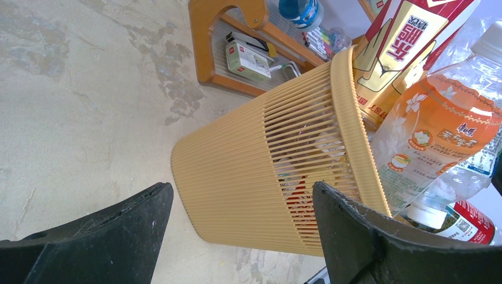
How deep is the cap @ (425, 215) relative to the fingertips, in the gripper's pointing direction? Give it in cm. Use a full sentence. Only counting the approach direction, the cap @ (425, 215) is forward of the fingertip plane by 3.1 cm.
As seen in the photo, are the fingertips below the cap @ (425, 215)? No.
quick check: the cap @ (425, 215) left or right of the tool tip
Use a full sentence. Relative to my fingers, the cap @ (425, 215) is on my right.
